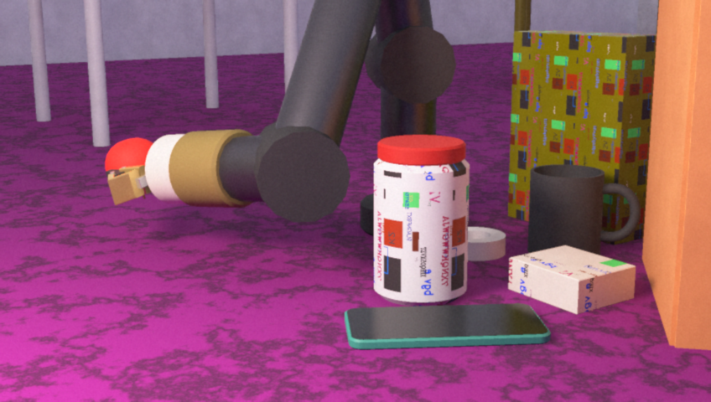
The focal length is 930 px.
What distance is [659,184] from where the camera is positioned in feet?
2.675

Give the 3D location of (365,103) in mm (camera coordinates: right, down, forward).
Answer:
(23, -230, 2198)

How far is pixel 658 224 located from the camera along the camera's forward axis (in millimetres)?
809

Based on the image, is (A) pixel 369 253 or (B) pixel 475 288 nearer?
(B) pixel 475 288

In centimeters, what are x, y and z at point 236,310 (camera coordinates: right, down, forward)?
(-10.0, 9.3, 79.0)

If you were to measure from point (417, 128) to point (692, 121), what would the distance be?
37.4 centimetres

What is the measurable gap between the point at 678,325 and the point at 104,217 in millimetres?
686

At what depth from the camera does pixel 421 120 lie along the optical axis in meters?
0.995

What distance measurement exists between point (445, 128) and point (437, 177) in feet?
3.433

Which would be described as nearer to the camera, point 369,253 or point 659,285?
point 659,285

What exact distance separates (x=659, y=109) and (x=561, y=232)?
0.510ft

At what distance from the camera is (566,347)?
70.4 cm

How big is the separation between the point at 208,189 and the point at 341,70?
16.6 centimetres

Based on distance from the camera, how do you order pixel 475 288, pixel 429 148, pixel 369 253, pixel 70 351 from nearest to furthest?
pixel 70 351 < pixel 429 148 < pixel 475 288 < pixel 369 253

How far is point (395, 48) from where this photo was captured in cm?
95.9

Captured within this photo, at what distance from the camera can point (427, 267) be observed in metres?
0.782

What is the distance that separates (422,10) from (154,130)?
37.19 inches

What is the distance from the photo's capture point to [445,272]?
0.788 metres

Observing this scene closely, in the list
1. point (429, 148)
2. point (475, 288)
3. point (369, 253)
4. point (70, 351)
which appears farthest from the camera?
point (369, 253)

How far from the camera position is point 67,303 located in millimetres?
809

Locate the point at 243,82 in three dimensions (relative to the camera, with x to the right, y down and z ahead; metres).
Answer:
(-0.324, -0.343, 2.702)

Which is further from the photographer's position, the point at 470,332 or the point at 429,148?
the point at 429,148

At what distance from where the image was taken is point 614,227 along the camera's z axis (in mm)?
977
